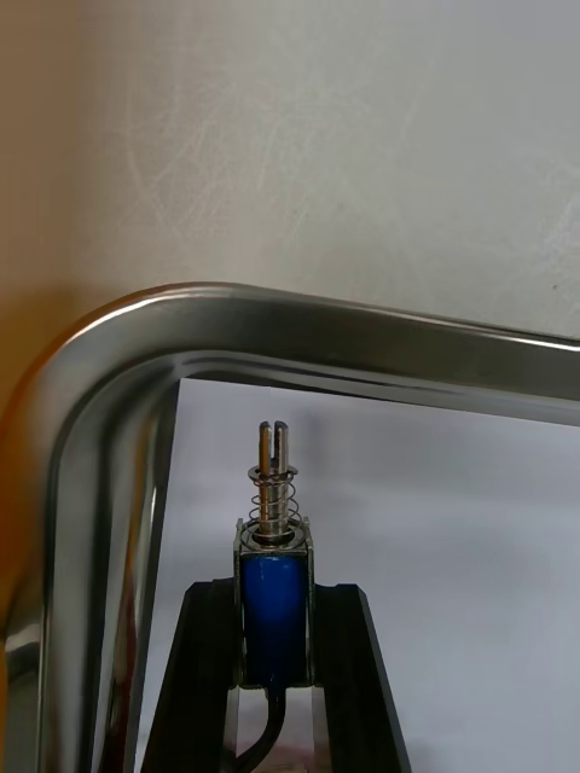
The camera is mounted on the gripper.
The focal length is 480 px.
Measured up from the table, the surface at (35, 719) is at 1.1 inches.
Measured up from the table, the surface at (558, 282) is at 0.0 inches.
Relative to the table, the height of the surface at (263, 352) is 1.2 inches.
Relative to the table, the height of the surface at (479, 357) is 1.2 inches.
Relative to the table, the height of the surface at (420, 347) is 1.2 inches.
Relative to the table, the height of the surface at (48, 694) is 1.0 inches.
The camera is 4.4 inches above the table.
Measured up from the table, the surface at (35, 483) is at 1.1 inches.
